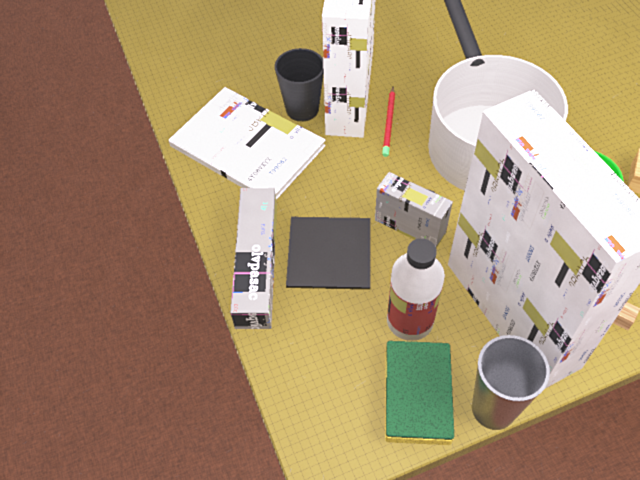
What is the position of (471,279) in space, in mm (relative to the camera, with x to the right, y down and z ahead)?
(180, 47, 873)

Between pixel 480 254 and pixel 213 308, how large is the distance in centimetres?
99.6

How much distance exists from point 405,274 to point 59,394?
1.103m

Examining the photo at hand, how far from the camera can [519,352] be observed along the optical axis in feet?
2.475

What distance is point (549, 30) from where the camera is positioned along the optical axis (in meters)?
1.155

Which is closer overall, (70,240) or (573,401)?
(573,401)

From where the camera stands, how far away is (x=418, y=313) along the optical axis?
0.808 m

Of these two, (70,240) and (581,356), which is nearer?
(581,356)

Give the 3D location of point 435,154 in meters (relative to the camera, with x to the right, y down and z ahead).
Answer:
(0.156, -0.115, 0.990)

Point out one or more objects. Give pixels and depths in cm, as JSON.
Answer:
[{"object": "tile", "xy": [329, 253], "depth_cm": 92.9}]

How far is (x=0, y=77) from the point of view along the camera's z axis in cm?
215.2

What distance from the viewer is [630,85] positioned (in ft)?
3.558

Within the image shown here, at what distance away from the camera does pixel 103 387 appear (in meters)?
1.609

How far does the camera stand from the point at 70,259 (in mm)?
1796

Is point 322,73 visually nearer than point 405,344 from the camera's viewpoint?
No

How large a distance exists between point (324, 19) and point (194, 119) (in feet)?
0.892

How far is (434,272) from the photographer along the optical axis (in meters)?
0.769

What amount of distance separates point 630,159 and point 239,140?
0.541 meters
